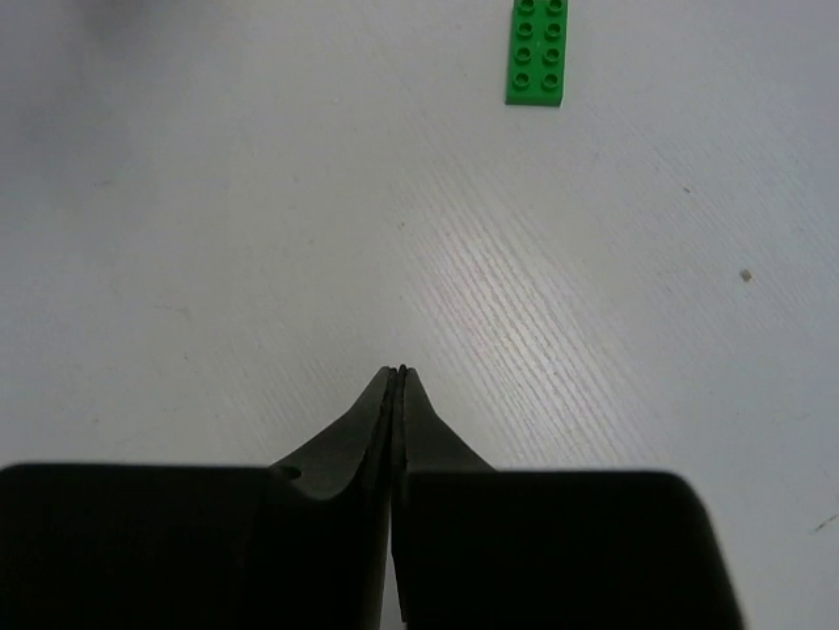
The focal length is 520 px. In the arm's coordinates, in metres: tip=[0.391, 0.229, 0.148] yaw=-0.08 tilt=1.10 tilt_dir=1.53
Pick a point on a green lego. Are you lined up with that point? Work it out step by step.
Green lego: pixel (538, 36)
Where the gripper would land if it went straight down: (425, 404)
Offset right in the picture ≈ 0.066 m
Offset up in the picture ≈ 0.209 m
Picture right, in the arm's axes = (cos(yaw), sin(yaw)) = (cos(-0.08), sin(-0.08)) = (0.997, -0.080)
Picture up, in the arm's axes = (-sin(yaw), cos(yaw)) = (0.080, 0.997)
Move = offset right × picture right + offset up × picture up = 0.066 × (0.997, -0.080) + 0.209 × (0.080, 0.997) = (0.083, 0.203) m
New position = tip + move = (0.391, 0.229) + (0.083, 0.203) = (0.474, 0.432) m
Distance to move = √(0.083² + 0.203²) = 0.219 m
Lined up (within 0.02 m)? 0.219 ≥ 0.02, so no
